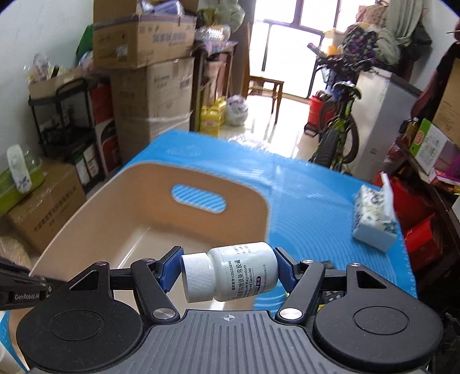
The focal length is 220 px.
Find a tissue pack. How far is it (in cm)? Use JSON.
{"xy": [374, 219], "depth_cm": 34.3}
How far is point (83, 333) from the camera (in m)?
0.041
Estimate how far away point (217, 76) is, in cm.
153.3
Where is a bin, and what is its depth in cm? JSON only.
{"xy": [138, 207], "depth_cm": 31.2}
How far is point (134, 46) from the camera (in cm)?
58.5
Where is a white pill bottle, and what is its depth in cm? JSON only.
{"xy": [230, 272], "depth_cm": 11.1}
